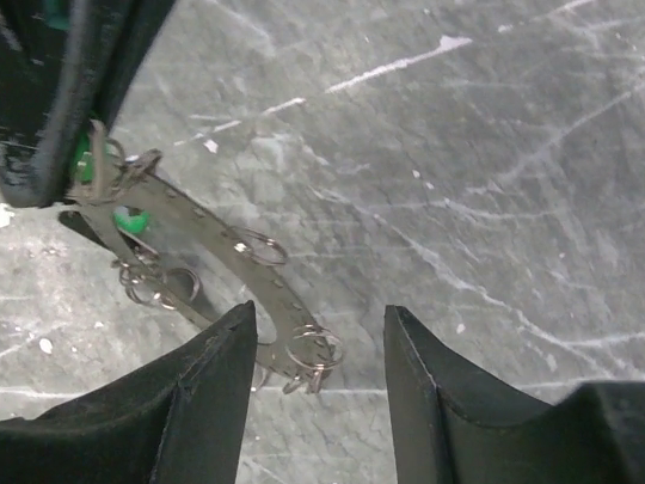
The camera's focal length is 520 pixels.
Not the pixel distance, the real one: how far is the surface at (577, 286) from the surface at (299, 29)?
Measured point to point, the surface at (577, 286) and the surface at (299, 29) are 22.9 centimeters apart.
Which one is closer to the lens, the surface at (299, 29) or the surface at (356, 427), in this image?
Between the surface at (299, 29) and the surface at (356, 427), the lens is nearest to the surface at (356, 427).
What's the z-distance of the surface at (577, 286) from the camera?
The distance between the camera and the surface at (577, 286) comes out to 29.5 centimeters.
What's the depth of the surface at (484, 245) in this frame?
The range from the camera to the surface at (484, 245) is 29.9 centimeters.
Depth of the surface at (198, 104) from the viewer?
Judging by eye, the surface at (198, 104) is 31.4 centimeters from the camera.
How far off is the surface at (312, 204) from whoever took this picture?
The distance between the lens and the surface at (312, 204) is 30.2 centimeters.
